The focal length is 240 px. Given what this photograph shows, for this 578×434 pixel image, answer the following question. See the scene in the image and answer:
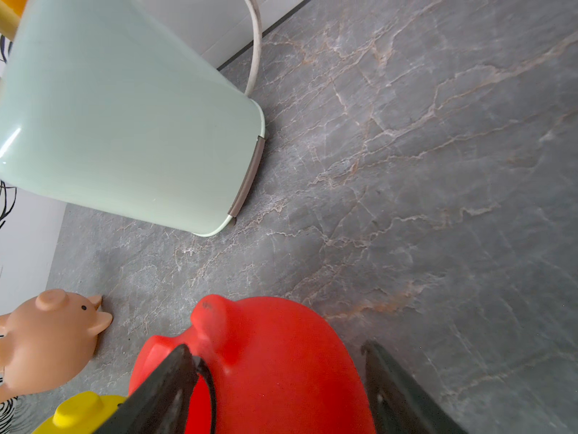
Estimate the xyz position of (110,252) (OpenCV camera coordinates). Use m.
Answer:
(-0.304, 0.056, 0.396)

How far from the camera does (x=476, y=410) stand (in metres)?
0.117

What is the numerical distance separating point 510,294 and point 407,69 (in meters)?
0.141

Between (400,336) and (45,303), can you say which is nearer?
(400,336)

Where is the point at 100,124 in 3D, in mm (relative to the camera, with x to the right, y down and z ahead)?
(-103, -47, 127)

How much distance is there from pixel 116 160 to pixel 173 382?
12.1cm

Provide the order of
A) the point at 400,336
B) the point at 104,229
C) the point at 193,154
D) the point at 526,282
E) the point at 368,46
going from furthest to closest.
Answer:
1. the point at 104,229
2. the point at 368,46
3. the point at 193,154
4. the point at 400,336
5. the point at 526,282

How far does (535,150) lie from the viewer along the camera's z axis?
0.415 feet

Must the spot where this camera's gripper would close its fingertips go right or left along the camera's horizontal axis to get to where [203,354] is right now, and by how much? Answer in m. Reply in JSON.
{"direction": "left", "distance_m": 0.027}

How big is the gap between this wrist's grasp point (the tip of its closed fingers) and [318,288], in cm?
8.2

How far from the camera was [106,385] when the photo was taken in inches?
12.25

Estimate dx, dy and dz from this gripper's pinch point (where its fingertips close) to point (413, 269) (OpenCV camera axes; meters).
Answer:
(0.076, -0.022, 0.049)

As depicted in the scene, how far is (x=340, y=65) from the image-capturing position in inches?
8.14

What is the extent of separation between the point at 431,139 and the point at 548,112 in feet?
0.160

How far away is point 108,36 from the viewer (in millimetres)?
121

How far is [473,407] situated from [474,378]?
0.038 ft

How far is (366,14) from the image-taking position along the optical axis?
203 millimetres

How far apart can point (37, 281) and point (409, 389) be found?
3.001 feet

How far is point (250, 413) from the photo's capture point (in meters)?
0.081

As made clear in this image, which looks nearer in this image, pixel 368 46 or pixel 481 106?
pixel 481 106

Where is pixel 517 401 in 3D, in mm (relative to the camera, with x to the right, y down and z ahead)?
(99, 75, 111)

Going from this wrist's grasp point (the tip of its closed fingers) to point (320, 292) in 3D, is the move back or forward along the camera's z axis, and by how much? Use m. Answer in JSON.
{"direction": "forward", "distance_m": 0.077}

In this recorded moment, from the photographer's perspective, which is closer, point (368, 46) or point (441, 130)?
point (441, 130)

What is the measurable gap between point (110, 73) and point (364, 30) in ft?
0.617

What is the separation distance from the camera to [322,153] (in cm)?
19.7

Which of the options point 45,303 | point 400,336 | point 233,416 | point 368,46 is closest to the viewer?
point 233,416

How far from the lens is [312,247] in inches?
7.24
